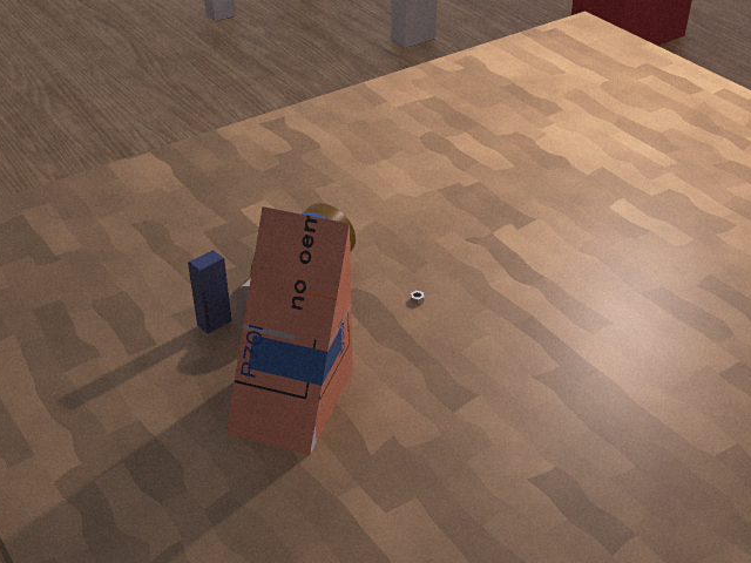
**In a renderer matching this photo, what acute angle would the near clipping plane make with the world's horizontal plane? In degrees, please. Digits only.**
52

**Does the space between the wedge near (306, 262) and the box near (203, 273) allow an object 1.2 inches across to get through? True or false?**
true

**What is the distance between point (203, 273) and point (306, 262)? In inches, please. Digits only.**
4.0

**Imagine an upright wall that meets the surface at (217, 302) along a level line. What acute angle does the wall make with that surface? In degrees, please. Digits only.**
0

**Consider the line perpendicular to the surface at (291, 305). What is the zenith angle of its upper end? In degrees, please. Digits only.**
57

